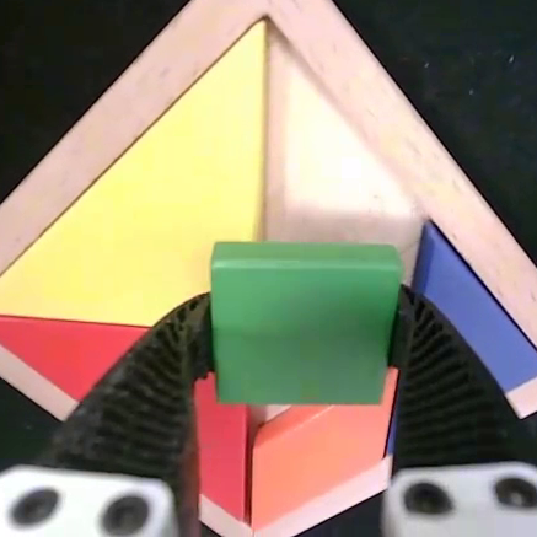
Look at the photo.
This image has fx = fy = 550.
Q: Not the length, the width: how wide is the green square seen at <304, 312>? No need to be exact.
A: 4 centimetres.
